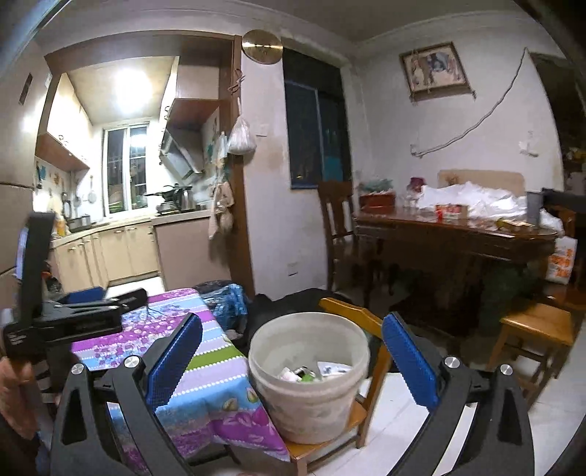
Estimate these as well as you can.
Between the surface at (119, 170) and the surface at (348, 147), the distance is 3.15 metres.
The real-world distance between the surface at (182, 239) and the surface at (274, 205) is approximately 0.68 metres.
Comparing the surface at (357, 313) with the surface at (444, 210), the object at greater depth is the surface at (444, 210).
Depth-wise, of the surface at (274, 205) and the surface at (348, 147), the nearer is the surface at (274, 205).
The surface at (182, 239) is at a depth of 1.41 metres.
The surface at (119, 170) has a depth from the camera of 2.44 metres.
